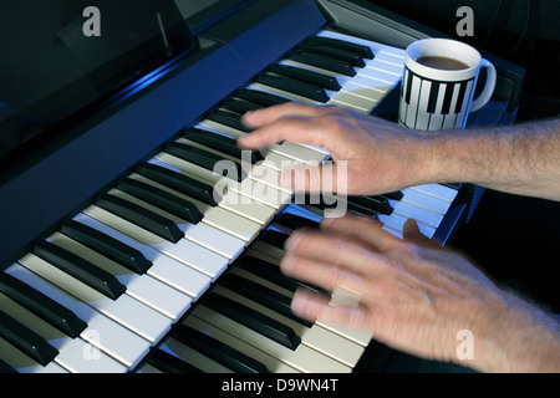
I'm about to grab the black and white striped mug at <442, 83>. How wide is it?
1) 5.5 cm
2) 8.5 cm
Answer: 2
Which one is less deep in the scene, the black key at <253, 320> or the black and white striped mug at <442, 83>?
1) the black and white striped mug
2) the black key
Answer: 2
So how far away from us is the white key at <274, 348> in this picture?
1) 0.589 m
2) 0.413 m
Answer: 1
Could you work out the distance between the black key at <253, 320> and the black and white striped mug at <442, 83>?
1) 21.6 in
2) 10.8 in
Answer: 2
